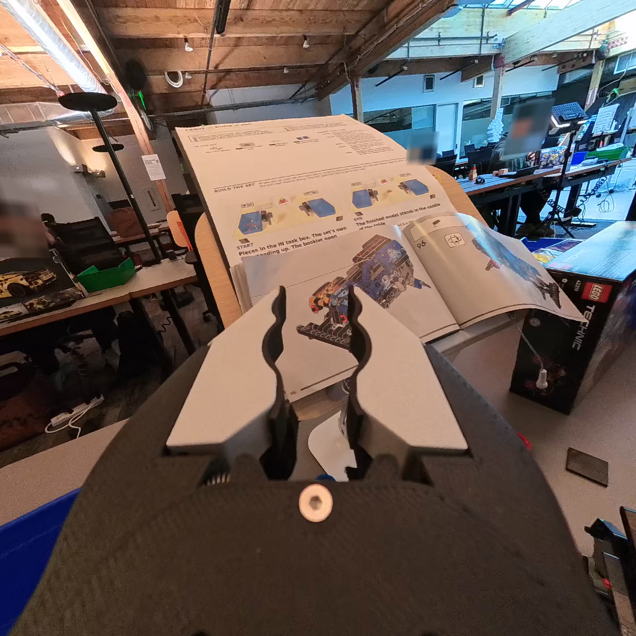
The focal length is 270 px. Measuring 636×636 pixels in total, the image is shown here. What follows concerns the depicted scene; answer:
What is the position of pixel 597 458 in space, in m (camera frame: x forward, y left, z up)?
(0.301, -0.315, -0.159)

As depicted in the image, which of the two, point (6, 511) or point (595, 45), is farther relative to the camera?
point (595, 45)

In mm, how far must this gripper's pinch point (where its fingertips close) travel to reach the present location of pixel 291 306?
77

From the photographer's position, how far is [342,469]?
0.333 meters

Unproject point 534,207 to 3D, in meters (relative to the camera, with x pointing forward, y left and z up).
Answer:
(2.842, -2.306, 1.177)

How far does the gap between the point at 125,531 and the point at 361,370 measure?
65 mm

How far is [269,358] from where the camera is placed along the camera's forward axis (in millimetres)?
94

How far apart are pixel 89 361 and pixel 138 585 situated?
2797 millimetres

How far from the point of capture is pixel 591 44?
4854 millimetres

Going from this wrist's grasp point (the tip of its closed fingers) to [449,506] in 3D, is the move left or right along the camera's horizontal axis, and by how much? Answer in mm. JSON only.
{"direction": "right", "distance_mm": 24}

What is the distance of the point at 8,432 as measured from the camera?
4.925 feet

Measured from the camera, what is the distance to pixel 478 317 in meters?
0.234

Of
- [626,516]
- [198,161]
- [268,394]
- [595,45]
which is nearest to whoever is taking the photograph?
[268,394]

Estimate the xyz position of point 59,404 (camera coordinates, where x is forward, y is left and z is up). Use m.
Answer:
(1.735, 1.679, -0.561)

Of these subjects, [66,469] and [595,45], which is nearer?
[66,469]

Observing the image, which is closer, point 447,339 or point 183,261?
point 447,339

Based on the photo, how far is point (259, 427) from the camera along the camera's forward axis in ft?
0.224

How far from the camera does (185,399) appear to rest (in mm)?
74

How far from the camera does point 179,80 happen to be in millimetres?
4857

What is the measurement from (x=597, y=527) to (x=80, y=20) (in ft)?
14.633

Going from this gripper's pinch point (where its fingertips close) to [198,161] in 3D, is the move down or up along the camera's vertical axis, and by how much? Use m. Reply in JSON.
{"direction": "up", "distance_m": 0.166}

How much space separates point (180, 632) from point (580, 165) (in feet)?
13.674

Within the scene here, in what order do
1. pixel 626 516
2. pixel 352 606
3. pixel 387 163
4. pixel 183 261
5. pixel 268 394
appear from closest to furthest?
1. pixel 352 606
2. pixel 268 394
3. pixel 626 516
4. pixel 387 163
5. pixel 183 261

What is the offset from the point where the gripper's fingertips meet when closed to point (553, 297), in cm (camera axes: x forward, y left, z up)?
(12.7, -24.6, 0.6)

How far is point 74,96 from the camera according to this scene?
209.8 centimetres

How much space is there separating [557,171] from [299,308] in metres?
3.309

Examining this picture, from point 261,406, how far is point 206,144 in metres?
0.390
